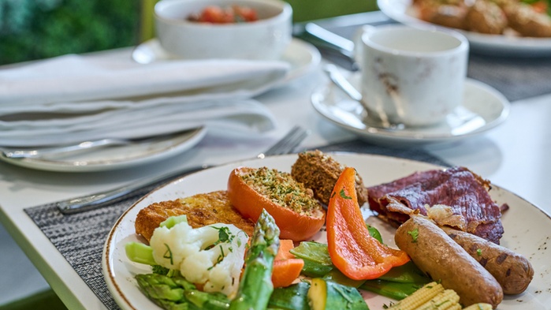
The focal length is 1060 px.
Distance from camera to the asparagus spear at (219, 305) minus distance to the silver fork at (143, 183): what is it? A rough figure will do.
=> around -203 mm
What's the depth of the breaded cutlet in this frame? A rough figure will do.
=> around 664 mm
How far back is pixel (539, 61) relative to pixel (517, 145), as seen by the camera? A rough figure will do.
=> around 222 mm
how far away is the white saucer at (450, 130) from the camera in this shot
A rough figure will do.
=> around 872 mm
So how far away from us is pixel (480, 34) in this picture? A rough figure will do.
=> around 1121 mm
